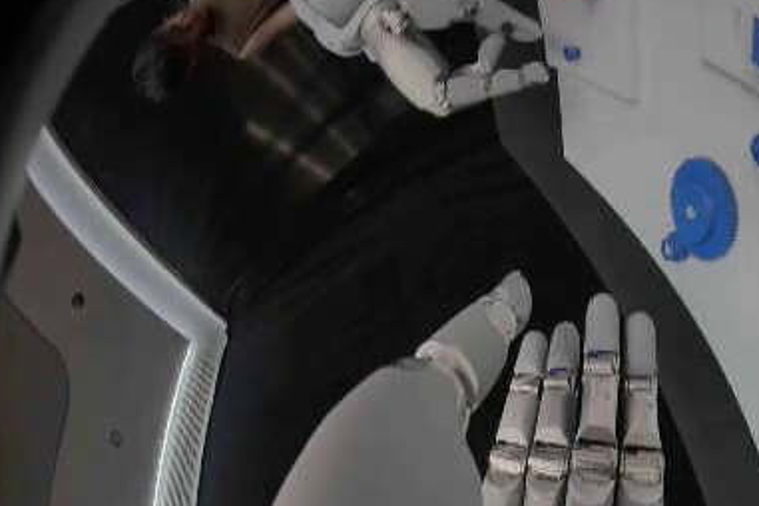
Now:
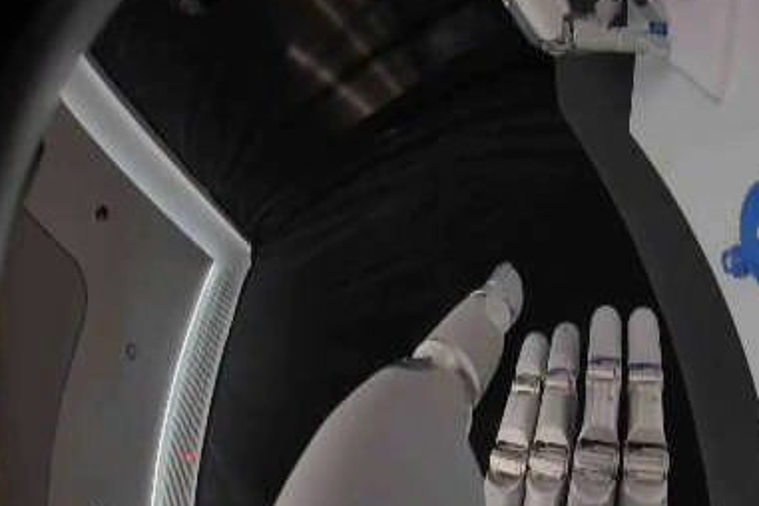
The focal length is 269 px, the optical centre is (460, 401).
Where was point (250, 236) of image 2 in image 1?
[223, 313]
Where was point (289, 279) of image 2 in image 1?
[266, 351]
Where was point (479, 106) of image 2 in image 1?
[430, 156]
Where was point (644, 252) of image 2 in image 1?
[593, 262]
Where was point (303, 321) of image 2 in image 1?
[282, 390]
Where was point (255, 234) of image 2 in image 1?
[229, 310]
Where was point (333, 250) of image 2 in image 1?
[305, 316]
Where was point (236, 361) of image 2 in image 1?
[220, 438]
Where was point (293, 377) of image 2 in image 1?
[278, 447]
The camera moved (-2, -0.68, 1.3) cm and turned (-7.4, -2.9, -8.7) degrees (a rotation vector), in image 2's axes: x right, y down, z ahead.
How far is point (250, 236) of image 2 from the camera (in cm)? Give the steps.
In image 1: (223, 313)
Lens distortion: too large to triangulate
Depth ≈ 122.3 cm
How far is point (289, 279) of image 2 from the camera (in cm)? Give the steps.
In image 1: (266, 351)
Lens distortion: too large to triangulate
Depth ≈ 101.0 cm
